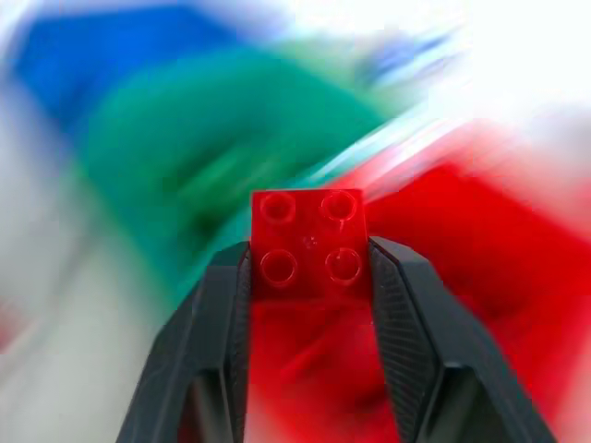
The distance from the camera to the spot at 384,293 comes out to 7.9 cm.
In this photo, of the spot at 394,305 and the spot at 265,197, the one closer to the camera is the spot at 394,305.
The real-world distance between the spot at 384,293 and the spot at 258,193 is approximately 4.1 cm.
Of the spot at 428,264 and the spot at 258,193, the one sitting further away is the spot at 258,193.
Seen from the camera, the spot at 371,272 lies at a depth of 8.9 cm.
